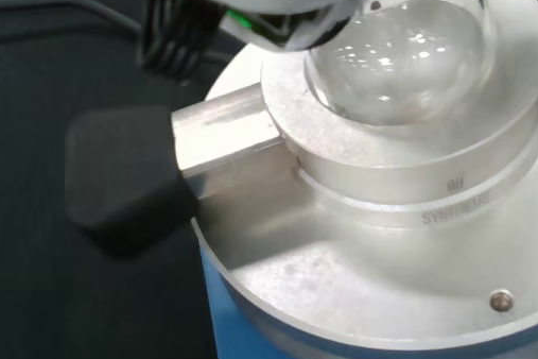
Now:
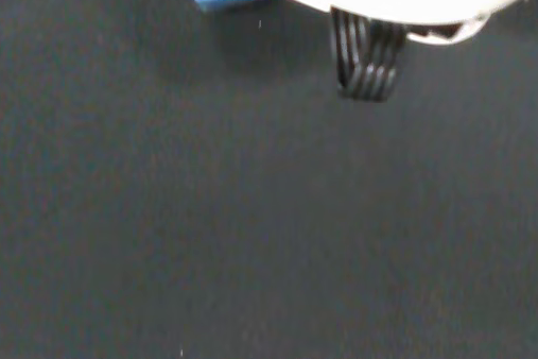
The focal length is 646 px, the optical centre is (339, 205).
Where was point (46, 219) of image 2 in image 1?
out of view
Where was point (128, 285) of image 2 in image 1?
out of view
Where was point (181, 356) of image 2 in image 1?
out of view
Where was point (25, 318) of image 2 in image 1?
out of view
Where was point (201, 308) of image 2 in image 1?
out of view
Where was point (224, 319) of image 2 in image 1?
out of view
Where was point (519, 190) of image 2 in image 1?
out of view
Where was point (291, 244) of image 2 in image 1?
out of view
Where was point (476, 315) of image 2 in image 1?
out of view
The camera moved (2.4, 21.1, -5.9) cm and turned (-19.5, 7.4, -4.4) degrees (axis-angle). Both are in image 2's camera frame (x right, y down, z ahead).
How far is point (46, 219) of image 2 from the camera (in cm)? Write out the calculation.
Same point in image 1: out of view, so can't triangulate
Estimated depth ≈ 27.4 cm
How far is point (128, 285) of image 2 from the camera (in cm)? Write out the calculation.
Same point in image 1: out of view, so can't triangulate
Estimated depth ≈ 26.7 cm
